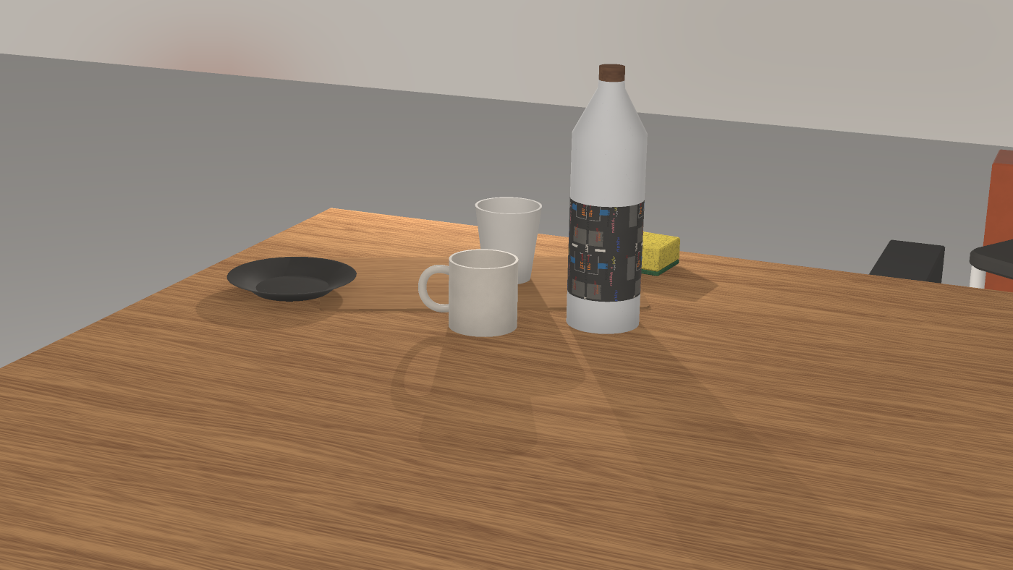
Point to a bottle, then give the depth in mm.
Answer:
(606,210), 1809 mm

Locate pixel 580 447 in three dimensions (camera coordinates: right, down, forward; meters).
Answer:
(0.072, 0.159, 1.532)

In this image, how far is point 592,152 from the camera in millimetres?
1794

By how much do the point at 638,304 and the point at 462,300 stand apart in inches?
8.41

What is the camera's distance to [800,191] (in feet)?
17.62

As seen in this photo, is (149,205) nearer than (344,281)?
No

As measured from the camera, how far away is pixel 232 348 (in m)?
1.78

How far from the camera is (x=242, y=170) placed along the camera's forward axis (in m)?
5.52

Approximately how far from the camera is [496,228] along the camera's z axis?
199.2 centimetres

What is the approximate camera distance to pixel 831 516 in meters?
1.39

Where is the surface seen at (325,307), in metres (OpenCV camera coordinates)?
(-0.221, 0.028, 1.920)

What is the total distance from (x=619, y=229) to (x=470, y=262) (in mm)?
191

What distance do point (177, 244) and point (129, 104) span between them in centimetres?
220.2

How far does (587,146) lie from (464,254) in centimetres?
20.7

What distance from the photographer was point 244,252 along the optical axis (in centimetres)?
215.4

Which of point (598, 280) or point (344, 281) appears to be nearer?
point (598, 280)

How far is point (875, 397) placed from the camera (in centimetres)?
167.3

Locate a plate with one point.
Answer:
(291,278)

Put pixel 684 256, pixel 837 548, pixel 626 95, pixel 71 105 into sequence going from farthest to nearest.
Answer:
pixel 71 105, pixel 684 256, pixel 626 95, pixel 837 548
